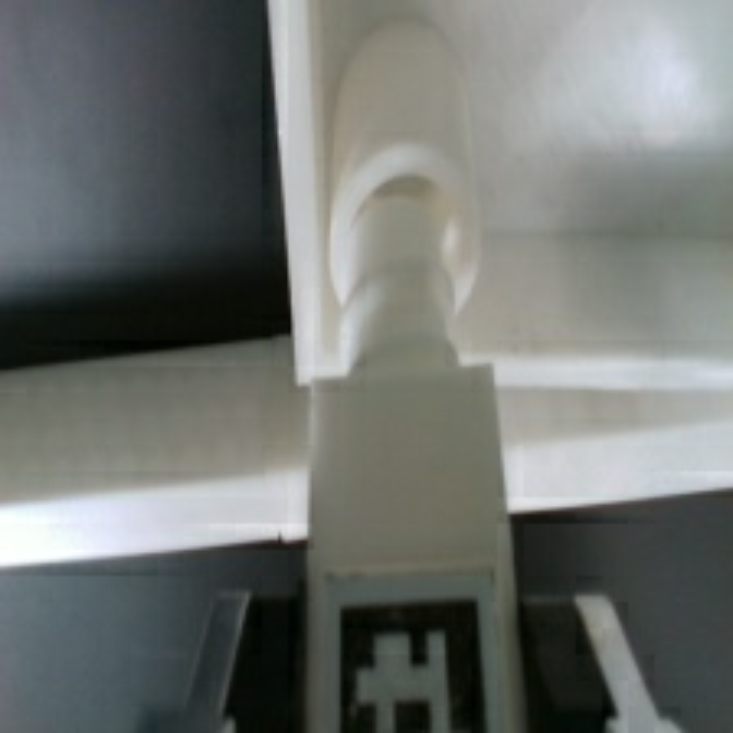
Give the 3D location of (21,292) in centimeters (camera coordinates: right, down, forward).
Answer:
(-10.6, -1.2, 15.6)

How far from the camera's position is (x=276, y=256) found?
152mm

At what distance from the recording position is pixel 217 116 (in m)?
0.131

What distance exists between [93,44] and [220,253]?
0.043m

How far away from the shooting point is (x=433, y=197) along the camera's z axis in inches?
3.62

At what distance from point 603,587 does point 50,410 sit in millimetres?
235

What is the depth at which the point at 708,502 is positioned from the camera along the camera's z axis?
21.8 cm

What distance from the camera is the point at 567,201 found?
14.1 cm

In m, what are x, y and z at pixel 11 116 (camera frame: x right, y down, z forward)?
(-0.091, -0.035, 0.130)

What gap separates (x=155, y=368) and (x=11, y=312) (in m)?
0.043

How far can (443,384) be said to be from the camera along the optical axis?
79 mm

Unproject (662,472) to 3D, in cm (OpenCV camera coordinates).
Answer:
(8.6, 1.9, 15.4)

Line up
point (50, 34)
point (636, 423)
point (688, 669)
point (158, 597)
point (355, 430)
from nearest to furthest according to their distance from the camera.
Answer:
point (355, 430) → point (50, 34) → point (636, 423) → point (158, 597) → point (688, 669)

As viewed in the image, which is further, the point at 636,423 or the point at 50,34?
the point at 636,423

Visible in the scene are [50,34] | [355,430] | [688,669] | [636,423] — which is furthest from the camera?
[688,669]

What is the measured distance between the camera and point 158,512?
155 millimetres

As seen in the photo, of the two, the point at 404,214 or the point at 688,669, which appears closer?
the point at 404,214

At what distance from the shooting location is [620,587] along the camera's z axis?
249 mm

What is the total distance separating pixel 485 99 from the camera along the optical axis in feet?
0.415

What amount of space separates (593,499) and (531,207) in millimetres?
56

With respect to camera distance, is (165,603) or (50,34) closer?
(50,34)

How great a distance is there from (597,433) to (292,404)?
0.291 feet

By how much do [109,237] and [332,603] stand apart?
0.361 ft
